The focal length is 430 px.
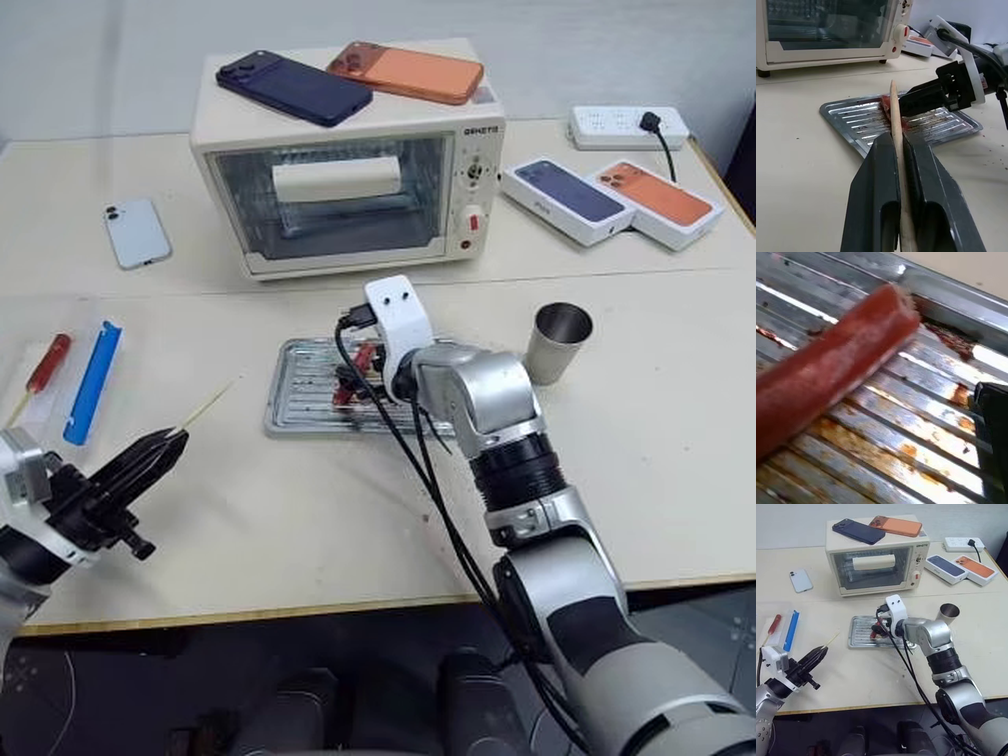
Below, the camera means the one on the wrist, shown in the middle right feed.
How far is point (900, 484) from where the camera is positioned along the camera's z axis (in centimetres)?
10.7

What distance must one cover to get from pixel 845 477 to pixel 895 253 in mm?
70

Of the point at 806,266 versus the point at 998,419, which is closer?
the point at 998,419

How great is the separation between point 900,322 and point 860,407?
0.081 ft

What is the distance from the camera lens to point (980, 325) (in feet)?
0.38

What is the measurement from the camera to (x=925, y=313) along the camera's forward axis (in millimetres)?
123

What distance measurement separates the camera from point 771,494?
0.350 feet

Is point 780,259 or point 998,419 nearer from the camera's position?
point 998,419

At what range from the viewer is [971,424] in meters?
0.11

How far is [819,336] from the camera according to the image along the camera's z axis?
4.35 inches

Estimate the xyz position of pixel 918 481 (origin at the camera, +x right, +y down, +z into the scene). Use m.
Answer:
(0.009, 0.025, 0.107)

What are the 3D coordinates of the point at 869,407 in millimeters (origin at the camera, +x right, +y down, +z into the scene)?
(-3, 8, 115)

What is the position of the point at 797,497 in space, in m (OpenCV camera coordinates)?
(-0.021, 0.030, 0.106)

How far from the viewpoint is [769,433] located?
0.333 feet

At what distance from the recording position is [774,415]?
0.332ft

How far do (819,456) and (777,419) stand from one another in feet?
0.05

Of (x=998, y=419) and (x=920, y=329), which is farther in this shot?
(x=920, y=329)

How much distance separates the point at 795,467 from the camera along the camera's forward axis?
0.11 m

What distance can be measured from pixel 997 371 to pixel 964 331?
0.045 feet

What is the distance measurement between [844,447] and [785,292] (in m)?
0.05

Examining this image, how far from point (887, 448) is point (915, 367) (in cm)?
2.4
